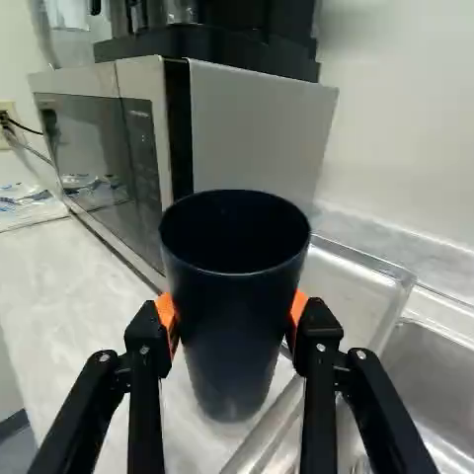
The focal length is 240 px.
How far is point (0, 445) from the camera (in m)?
0.893
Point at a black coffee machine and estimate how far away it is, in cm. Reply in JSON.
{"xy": [212, 41], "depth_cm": 25.4}
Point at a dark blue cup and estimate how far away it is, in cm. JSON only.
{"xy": [230, 356], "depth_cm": 13.1}
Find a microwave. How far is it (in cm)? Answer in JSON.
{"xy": [246, 133], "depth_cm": 29.8}
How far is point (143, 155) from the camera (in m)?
0.266
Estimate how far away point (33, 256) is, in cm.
48.3
